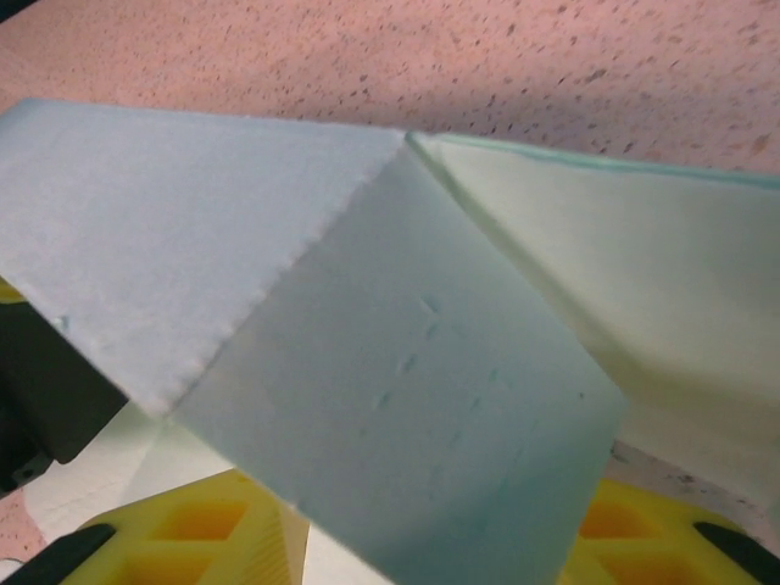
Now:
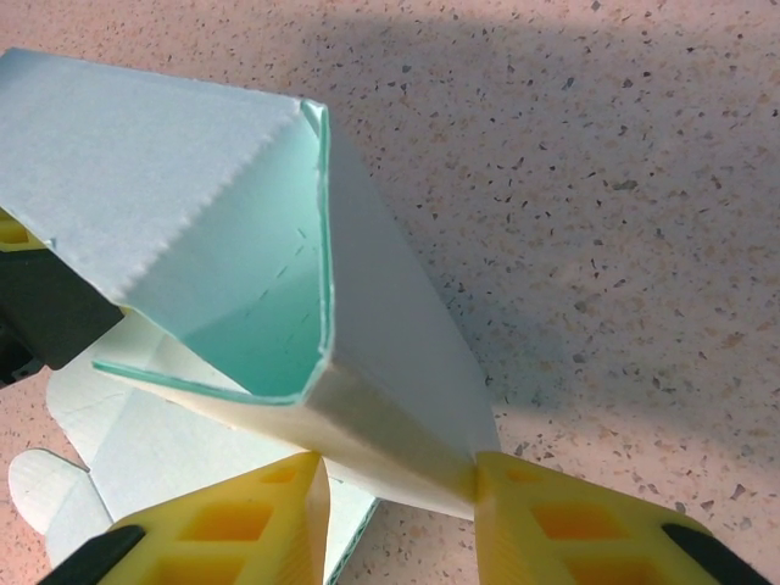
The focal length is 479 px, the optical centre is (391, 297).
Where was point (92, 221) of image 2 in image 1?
moved
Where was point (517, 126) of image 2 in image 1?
[478, 75]
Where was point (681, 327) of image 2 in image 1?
[705, 155]
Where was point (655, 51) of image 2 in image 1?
out of view
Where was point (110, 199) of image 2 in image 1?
moved
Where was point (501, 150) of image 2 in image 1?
[471, 98]
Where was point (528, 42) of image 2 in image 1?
[464, 18]
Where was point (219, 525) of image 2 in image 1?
on the gripper
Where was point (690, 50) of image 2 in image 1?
out of view
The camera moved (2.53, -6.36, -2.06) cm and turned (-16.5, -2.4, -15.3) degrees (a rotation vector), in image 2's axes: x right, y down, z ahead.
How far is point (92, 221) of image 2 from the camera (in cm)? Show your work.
Same point in image 1: it moved, so can't triangulate
Estimated depth ≈ 8.6 cm
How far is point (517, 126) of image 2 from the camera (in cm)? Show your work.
Same point in image 1: (478, 75)
Lens distortion: small
Corrected for the turn = (478, 75) rotated by (16.5, 2.4, 15.3) degrees = (607, -83)
Parallax in y = -83 − 126 = -209 px
Pixels from centre = -83 − 297 = -380 px
Depth = (focal length × move down − pixels from centre × move ahead) ÷ parallax = (479 × (-6.36) − (-380) × (-2.06)) ÷ (-209) = (-3046.44 − 782.8) ÷ (-209) = -3829.24 ÷ (-209) = 18.3 cm
